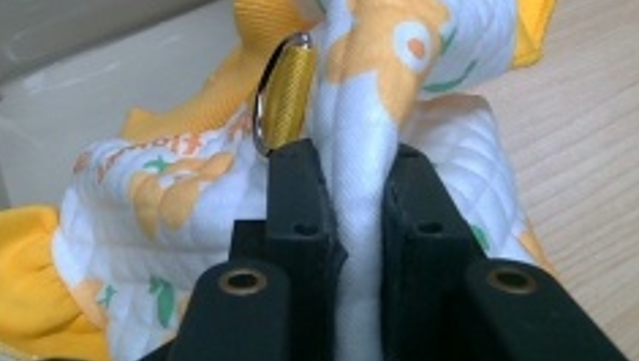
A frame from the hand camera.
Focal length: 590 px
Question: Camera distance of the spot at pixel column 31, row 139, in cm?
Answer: I'd estimate 31.3 centimeters.

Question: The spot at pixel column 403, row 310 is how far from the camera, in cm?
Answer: Looks like 8.0 centimeters.

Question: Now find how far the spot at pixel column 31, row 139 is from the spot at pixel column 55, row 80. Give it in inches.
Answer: The distance is about 1.5 inches.

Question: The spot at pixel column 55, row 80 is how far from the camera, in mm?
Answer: It's about 325 millimeters away.

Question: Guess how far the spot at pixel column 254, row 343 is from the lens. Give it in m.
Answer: I'd estimate 0.062 meters.

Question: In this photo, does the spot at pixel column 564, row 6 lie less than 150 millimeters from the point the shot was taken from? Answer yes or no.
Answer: No.

